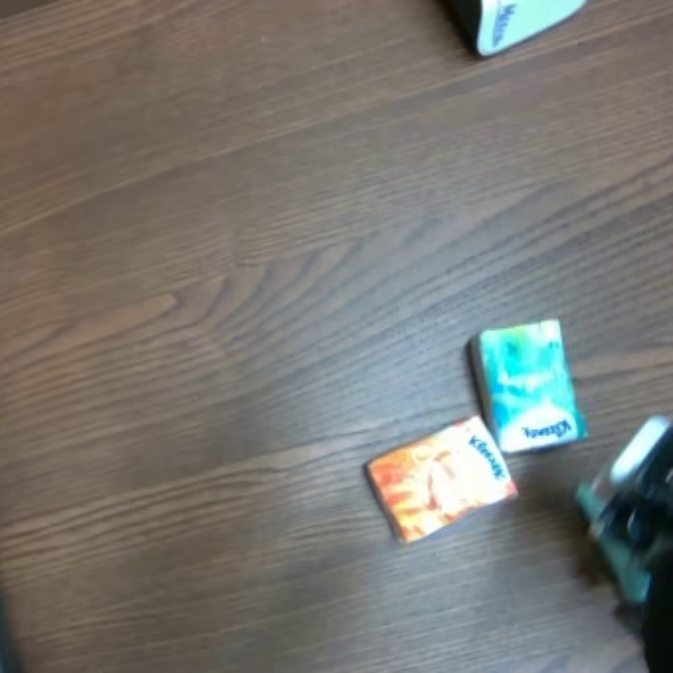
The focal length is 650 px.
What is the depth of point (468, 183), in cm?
43.6
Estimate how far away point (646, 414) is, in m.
0.400
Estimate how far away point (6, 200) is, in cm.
46.8
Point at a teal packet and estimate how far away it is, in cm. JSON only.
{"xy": [531, 414], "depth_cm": 37.7}
